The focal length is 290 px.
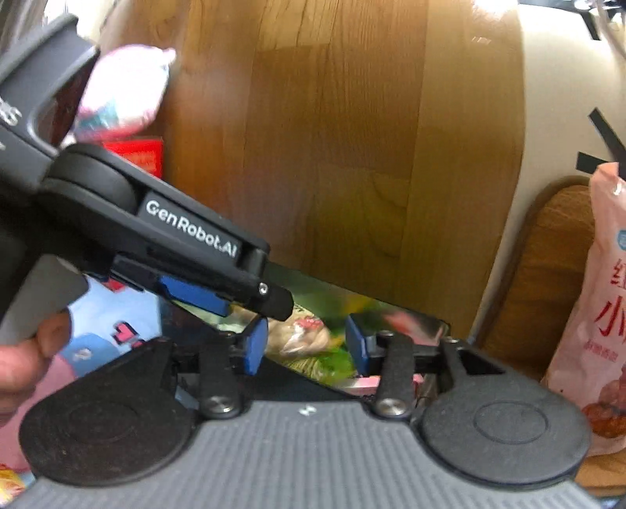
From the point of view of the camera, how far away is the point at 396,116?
22.7cm

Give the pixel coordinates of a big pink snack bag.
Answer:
[603, 313]

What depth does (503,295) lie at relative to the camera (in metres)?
0.24

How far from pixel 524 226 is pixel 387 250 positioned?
14.4 cm

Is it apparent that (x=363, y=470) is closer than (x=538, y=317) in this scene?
Yes

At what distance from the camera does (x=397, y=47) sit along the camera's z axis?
8.14 inches

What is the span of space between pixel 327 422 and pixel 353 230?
248mm

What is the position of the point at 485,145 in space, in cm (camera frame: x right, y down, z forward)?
(14.9, -8.7, 19.7)

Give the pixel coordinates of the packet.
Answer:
(305, 337)

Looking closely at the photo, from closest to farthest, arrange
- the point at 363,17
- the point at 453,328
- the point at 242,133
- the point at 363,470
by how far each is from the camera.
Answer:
the point at 363,470 < the point at 363,17 < the point at 453,328 < the point at 242,133

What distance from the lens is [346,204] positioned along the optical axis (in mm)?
283

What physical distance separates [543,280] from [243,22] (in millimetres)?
441

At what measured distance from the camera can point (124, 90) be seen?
0.27 metres

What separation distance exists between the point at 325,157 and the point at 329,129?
0.093 ft

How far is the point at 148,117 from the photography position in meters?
0.33

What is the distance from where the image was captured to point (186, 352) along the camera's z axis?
0.266 feet

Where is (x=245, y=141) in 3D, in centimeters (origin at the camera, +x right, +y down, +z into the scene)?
(-6.9, -12.5, 31.3)

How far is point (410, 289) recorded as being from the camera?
11.31 inches

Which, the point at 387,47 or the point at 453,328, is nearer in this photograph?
the point at 387,47
